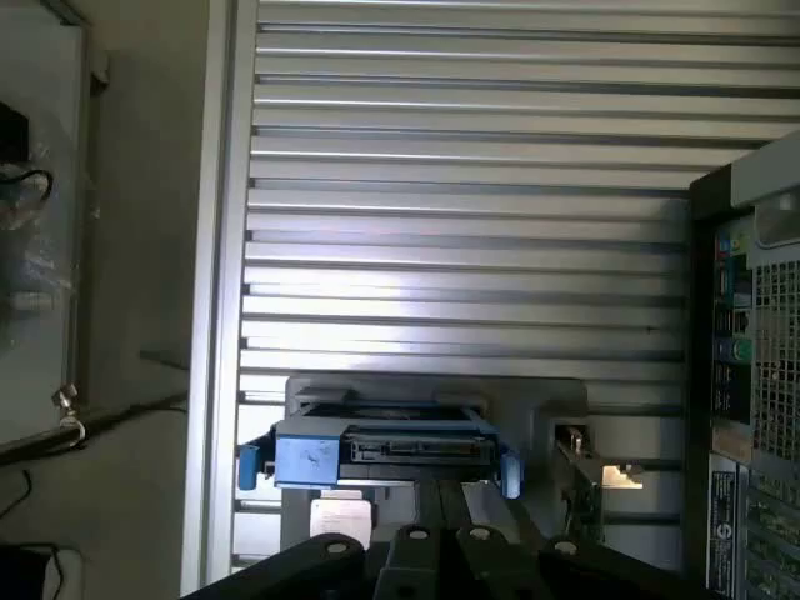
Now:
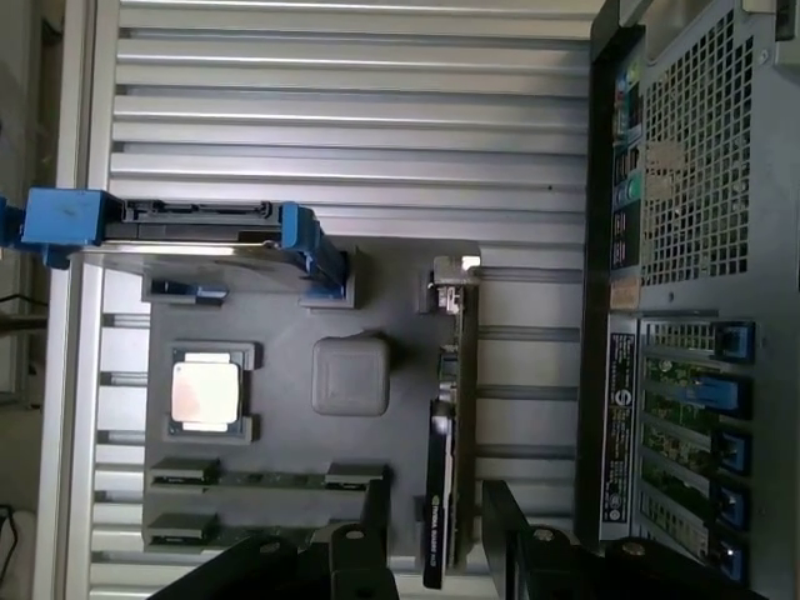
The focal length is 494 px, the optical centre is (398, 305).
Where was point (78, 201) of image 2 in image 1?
[319, 449]
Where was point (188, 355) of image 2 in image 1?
[323, 492]
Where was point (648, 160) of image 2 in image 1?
[758, 331]
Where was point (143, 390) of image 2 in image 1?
[276, 517]
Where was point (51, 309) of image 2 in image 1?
[190, 442]
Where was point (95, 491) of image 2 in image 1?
out of view
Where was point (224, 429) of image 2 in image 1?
hidden
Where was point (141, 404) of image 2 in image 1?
[276, 530]
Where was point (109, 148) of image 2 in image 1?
[240, 291]
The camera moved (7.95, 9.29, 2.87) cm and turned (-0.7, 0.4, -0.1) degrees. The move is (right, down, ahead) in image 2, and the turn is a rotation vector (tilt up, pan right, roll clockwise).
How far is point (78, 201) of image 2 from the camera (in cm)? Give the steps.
Same point in image 1: (319, 449)
Lens distortion: small
Corrected for the turn = (319, 449) rotated by (0.7, -0.4, 0.1) degrees = (315, 442)
Shift in y = 442 − 201 = 241 px
Pixels from centre = 442 − 305 = 137 px
Depth = (focal length × move down − pixels from centre × move ahead) / shift = (494 × 9.29 − 137 × 2.87) / 241 = (4589.26 − 393.19) / 241 = 4196.07 / 241 = 17.4 cm
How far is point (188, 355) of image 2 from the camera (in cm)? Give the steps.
Same point in image 1: (323, 492)
Lens distortion: small
Corrected for the turn = (323, 492) rotated by (0.7, -0.4, 0.1) degrees = (319, 485)
Shift in x = 319 − 188 = 131 px
Pixels from centre = 319 − 398 = -79 px
Depth = (focal length × move right − pixels from centre × move ahead) / shift = (494 × 7.95 − (-79) × 2.87) / 131 = (3927.3 − (-226.73)) / 131 = 4154.03 / 131 = 31.7 cm
